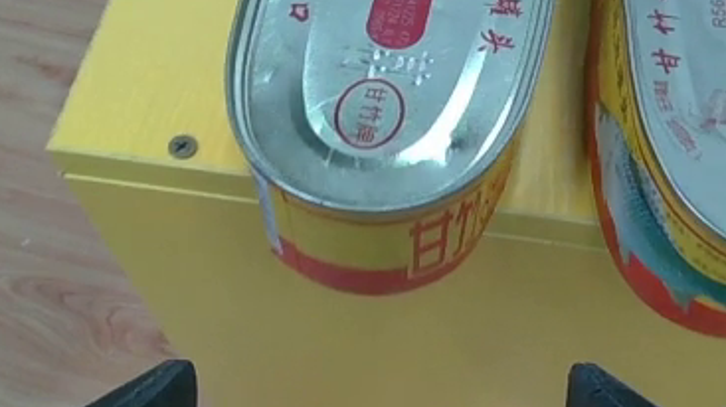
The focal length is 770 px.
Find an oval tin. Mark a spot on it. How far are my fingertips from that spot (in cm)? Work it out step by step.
Where the fingertips would meet: pixel (378, 382), depth ≈ 14.9 cm
Oval tin: pixel (388, 38), depth ≈ 17.5 cm
Forward = object depth - fingertip depth = 17.5 - 14.9 = 2.6 cm
Right of the fingertips ≈ 0.1 cm
Down from the fingertips ≈ -7.5 cm
Straight-line distance = √(forward² + right² + down²) = √(2.6² + 0.1² + (-7.5)²) = 7.9 cm
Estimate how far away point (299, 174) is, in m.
0.157
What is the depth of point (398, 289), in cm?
18.4
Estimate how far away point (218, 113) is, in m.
0.214
